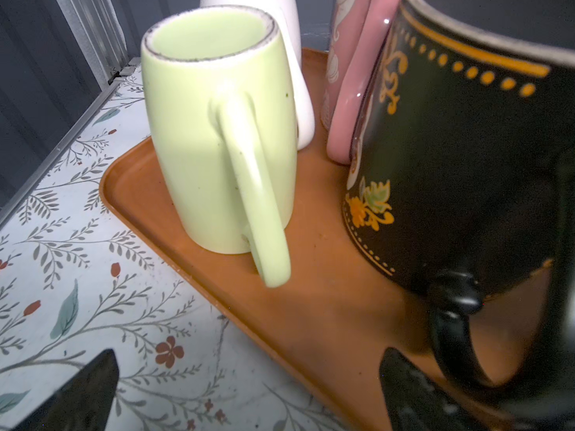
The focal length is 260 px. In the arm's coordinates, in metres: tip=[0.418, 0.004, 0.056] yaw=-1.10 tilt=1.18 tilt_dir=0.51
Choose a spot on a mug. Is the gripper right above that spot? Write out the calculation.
Mug: at (215, 69)
Going straight down, the gripper lands at: (254, 388)
Gap right in the image: about -0.005 m
Gap up in the image: about 0.074 m
Image right, in the arm's axes = (cos(yaw), sin(yaw)) = (cos(-1.10), sin(-1.10)) = (0.454, -0.891)
Image up, in the arm's axes = (-sin(yaw), cos(yaw)) = (0.891, 0.454)
Move = gap right * image right + gap up * image up = -0.005 * (0.454, -0.891) + 0.074 * (0.891, 0.454) = (0.064, 0.038) m
New position = tip + move = (0.418, 0.004) + (0.064, 0.038) = (0.482, 0.042) m
Distance to move = sqrt(0.064^2 + 0.038^2) = 0.074 m
Lined up (within 0.02 m)? 0.074 >= 0.02, so no
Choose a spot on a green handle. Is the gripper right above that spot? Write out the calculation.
Green handle: at (236, 119)
Going straight down, the gripper lands at: (254, 388)
Gap right in the image: about 0.001 m
Gap up in the image: about 0.064 m
Image right, in the arm's axes = (cos(yaw), sin(yaw)) = (cos(-1.10), sin(-1.10)) = (0.454, -0.891)
Image up, in the arm's axes = (-sin(yaw), cos(yaw)) = (0.891, 0.454)
Move = gap right * image right + gap up * image up = 0.001 * (0.454, -0.891) + 0.064 * (0.891, 0.454) = (0.057, 0.028) m
New position = tip + move = (0.418, 0.004) + (0.057, 0.028) = (0.475, 0.032) m
Distance to move = sqrt(0.057^2 + 0.028^2) = 0.064 m
Lined up (within 0.02 m)? 0.064 >= 0.02, so no
